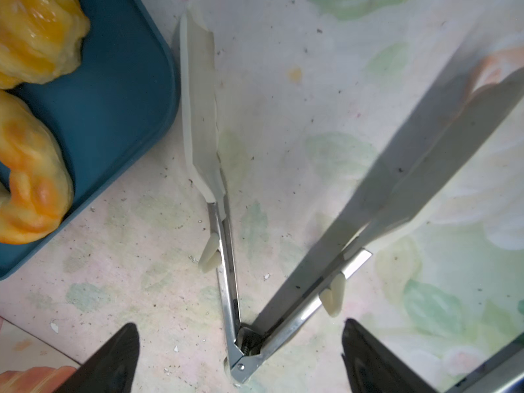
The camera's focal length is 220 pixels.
Query: Which way should the bread near (3,43) be pushed to move it toward the nearest side edge of the photo, right or left? Return JSON.
Result: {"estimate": "left"}
Query: If I draw an arrow from the gripper to the bread near (3,43), does it point left or right? Return JSON.
Result: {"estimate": "left"}
Query: If someone accidentally deleted half the image and the part of the blue tray near (106,108) survived, which half went, right or left? Return JSON.
Result: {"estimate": "right"}
